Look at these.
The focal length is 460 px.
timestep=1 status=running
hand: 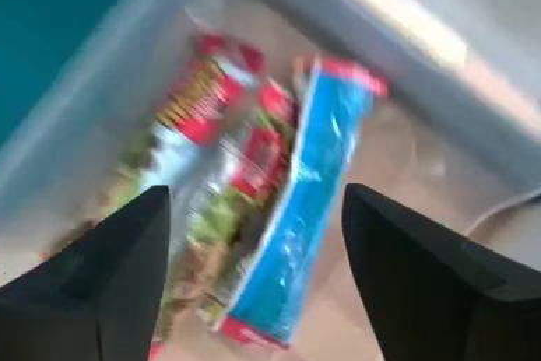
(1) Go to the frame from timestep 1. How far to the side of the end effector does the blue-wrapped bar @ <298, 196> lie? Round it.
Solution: Right by 2 centimeters
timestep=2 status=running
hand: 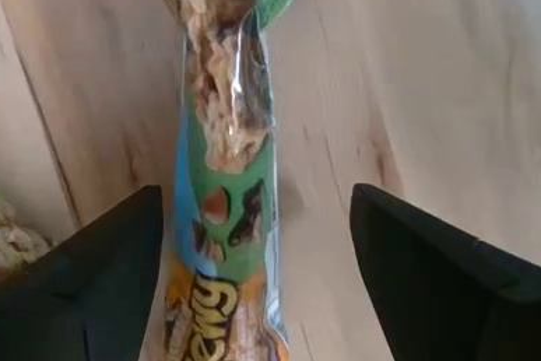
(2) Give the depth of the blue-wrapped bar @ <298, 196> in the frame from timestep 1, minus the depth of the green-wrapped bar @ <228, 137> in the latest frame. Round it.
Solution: 8 centimeters
